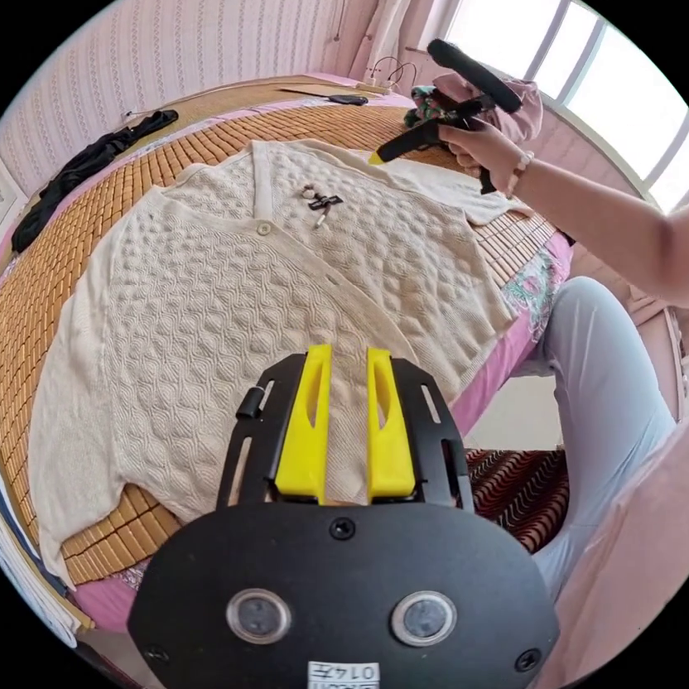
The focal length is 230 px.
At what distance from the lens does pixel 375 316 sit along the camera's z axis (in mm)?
256

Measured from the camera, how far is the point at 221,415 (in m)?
0.196

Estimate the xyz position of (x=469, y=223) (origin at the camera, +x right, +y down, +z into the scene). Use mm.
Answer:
(242, -237, 379)

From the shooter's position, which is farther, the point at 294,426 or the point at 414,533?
the point at 294,426

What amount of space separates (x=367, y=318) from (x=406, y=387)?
16.6 centimetres

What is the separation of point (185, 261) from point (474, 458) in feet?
2.559

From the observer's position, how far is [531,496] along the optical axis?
277 mm

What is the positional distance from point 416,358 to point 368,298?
0.285 feet

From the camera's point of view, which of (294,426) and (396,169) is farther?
(396,169)

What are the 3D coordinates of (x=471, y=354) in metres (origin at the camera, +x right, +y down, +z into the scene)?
(0.159, 0.013, 0.267)

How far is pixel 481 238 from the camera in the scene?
0.365 meters

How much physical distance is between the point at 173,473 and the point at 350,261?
306 millimetres

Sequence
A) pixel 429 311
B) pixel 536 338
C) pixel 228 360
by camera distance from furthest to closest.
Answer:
pixel 536 338 > pixel 429 311 > pixel 228 360

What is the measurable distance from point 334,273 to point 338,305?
0.045 meters

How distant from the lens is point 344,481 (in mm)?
196

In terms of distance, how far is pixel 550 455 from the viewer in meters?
0.328

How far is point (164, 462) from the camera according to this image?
0.167 m

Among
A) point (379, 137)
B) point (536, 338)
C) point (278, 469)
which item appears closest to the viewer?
point (278, 469)

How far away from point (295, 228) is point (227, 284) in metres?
0.129

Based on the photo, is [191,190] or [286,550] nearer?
[286,550]

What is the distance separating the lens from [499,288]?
324 mm

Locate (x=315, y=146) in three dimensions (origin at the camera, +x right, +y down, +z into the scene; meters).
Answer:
(-0.072, -0.452, 0.422)

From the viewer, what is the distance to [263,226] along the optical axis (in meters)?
0.286
